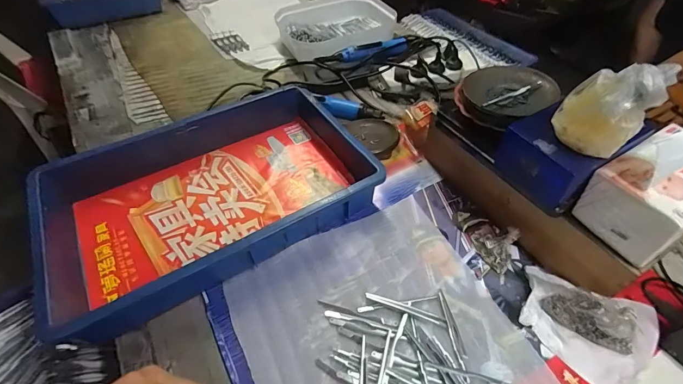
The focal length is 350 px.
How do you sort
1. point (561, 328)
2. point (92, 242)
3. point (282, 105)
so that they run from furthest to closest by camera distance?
point (282, 105), point (92, 242), point (561, 328)

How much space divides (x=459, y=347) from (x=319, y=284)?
0.190 m

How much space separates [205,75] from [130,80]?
6.83 inches

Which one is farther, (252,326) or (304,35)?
(304,35)

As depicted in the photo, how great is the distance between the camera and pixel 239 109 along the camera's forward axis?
2.066 feet

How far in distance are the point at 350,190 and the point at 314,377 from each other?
23.0 centimetres

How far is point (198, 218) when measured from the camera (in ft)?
1.786

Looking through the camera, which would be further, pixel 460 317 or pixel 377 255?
pixel 377 255

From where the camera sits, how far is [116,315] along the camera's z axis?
387 millimetres

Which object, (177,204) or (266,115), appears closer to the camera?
(177,204)

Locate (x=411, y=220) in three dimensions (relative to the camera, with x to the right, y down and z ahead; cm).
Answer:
(10.9, 4.5, 53.9)

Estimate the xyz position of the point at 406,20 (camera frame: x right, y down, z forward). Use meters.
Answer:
(0.224, -0.590, 1.193)

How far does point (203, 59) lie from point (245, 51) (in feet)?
0.346

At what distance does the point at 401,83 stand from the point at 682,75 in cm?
138.8

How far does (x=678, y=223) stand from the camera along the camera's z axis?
0.310m

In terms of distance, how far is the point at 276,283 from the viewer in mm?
477

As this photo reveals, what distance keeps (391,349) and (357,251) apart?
0.141m

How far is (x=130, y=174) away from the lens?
0.645 meters

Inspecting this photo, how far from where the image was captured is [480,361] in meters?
0.400

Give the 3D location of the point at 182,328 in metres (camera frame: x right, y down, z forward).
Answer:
(-0.197, 0.170, 0.444)

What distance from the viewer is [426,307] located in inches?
17.43

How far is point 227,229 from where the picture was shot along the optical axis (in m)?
0.531

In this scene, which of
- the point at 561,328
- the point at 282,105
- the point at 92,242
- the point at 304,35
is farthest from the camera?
the point at 304,35
